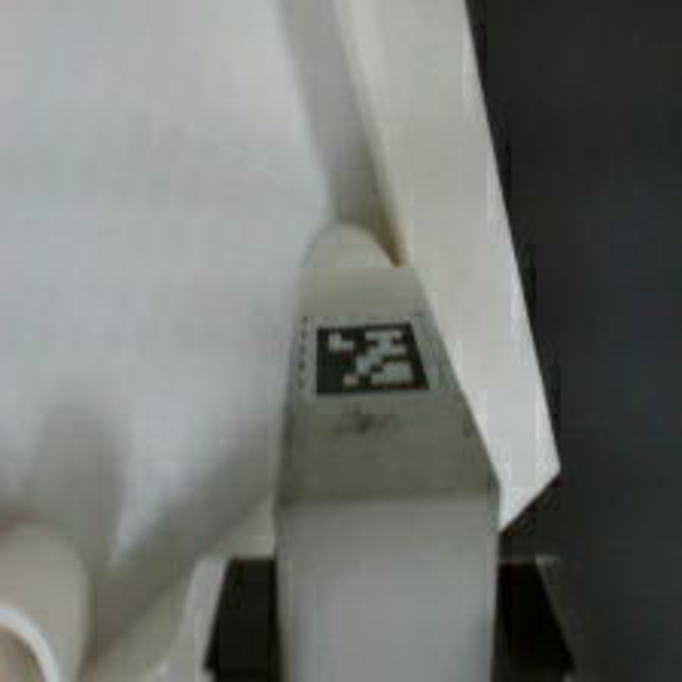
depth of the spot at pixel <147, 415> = 15 cm
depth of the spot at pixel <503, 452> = 14 cm
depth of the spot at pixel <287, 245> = 15 cm
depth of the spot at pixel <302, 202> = 15 cm
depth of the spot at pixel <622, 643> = 20 cm
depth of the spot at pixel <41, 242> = 14 cm
